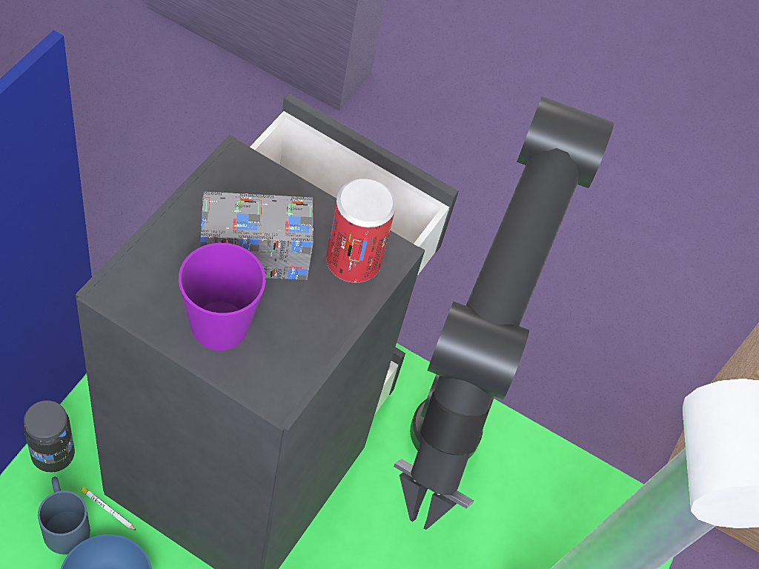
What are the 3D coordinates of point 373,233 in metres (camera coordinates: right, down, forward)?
(-0.006, -0.057, 1.306)

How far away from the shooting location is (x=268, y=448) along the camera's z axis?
1333 mm

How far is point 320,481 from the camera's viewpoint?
5.519 ft

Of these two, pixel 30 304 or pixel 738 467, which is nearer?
pixel 738 467

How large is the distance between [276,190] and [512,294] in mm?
315

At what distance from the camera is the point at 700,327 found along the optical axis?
3113mm

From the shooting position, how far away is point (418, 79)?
344.6 cm

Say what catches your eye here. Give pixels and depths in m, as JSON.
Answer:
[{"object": "pencil", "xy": [107, 508], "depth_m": 1.785}, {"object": "mug", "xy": [63, 519], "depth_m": 1.770}]

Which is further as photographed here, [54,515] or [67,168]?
[67,168]

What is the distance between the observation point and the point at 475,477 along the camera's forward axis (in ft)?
6.253

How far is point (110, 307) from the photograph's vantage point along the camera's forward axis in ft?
4.364

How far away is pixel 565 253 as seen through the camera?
318.1 cm

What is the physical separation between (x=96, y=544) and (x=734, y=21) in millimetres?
2829

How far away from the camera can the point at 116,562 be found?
1.745 m

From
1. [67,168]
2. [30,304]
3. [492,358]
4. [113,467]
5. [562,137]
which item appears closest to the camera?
[492,358]

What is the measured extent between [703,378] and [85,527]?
5.960ft

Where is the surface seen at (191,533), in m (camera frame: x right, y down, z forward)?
(-0.270, 0.357, 1.703)

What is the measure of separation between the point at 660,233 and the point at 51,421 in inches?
79.33
